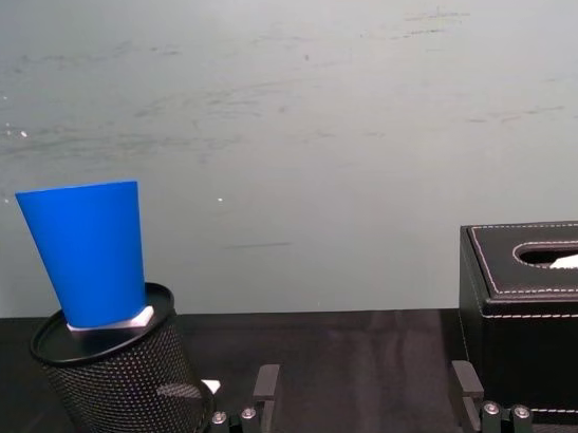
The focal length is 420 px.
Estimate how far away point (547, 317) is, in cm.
24.3
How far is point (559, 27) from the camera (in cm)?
56.8
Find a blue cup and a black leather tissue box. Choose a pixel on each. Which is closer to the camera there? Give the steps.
Blue cup: pixel (85, 227), depth ≈ 22.3 cm
Black leather tissue box: pixel (571, 343), depth ≈ 24.8 cm
Comparison: 22.3 < 24.8
Answer: blue cup
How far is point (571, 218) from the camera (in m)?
0.669
